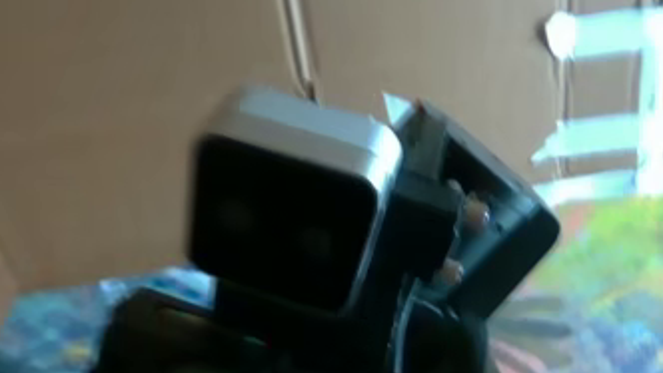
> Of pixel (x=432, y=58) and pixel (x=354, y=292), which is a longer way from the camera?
pixel (x=432, y=58)
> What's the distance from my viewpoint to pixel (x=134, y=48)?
around 73.9 cm
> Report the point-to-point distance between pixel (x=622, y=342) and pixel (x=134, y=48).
around 88.0 cm
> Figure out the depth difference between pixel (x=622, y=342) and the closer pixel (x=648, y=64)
around 24.3 cm
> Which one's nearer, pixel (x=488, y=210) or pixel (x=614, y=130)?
pixel (x=488, y=210)
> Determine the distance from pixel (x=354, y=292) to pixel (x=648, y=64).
around 80.5 cm
